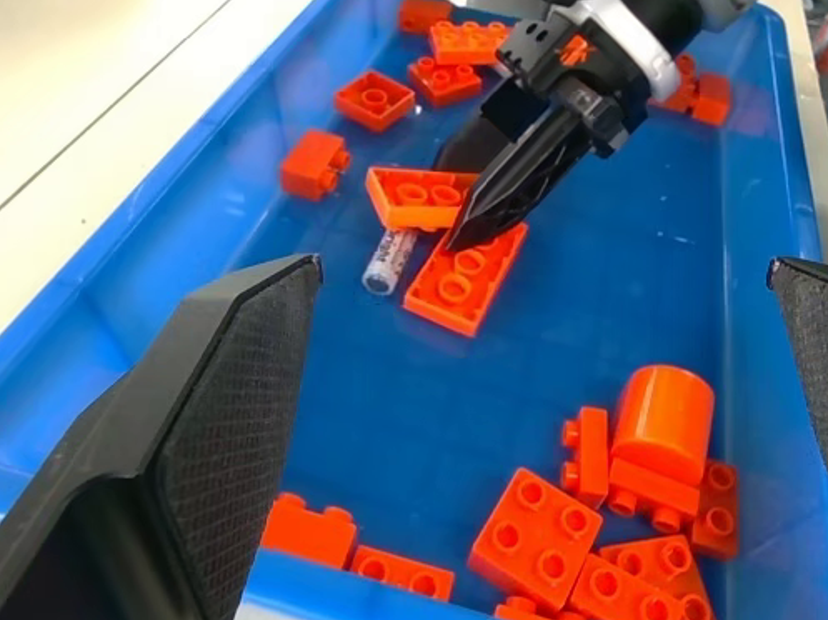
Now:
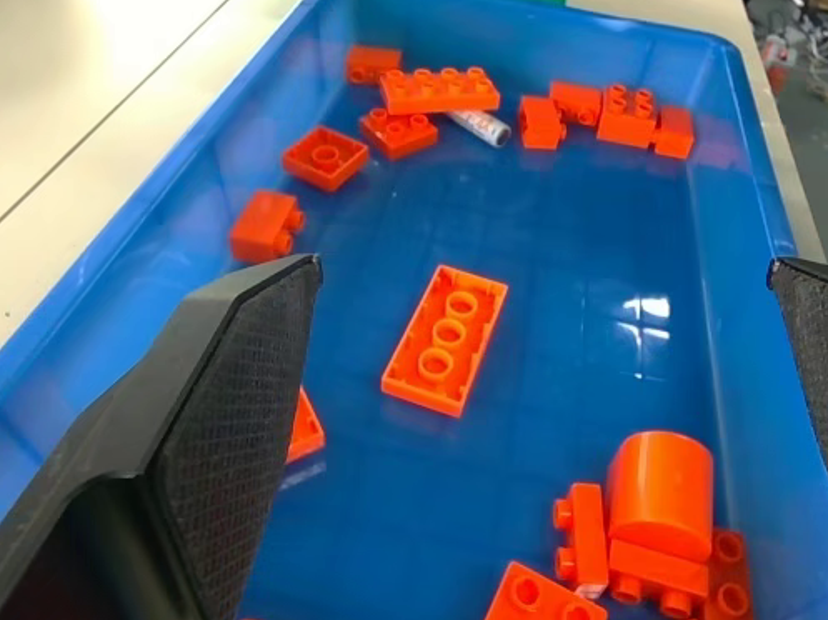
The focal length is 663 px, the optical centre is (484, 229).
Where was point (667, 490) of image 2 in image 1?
[667, 418]
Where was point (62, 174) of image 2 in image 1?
[132, 99]
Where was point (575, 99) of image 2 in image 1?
hidden
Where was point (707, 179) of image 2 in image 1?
[739, 145]
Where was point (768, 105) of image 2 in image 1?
[810, 79]
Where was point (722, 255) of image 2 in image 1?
[744, 216]
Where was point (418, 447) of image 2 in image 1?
[444, 366]
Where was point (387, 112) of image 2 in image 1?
[434, 61]
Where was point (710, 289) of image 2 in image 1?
[730, 248]
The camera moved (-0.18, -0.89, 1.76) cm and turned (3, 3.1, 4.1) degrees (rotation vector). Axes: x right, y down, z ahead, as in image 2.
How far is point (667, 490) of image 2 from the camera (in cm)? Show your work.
Same point in image 1: (667, 418)
Lens distortion: small
With the camera's turn undone = (667, 418) rotated by (-3, -3.1, -4.1) degrees = (646, 441)
Parallax in y = 441 - 490 = -49 px
Pixels from centre = 441 - 229 = 212 px
Depth = (focal length · move down - pixels from centre · move ahead) / parallax = (663 · (-0.89) - 212 · 1.76) / (-49) = (-590.07 - 373.12) / (-49) = -963.19 / (-49) = 19.7 cm
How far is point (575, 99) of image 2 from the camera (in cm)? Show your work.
Same point in image 1: hidden, so can't triangulate
Depth ≈ 36.9 cm
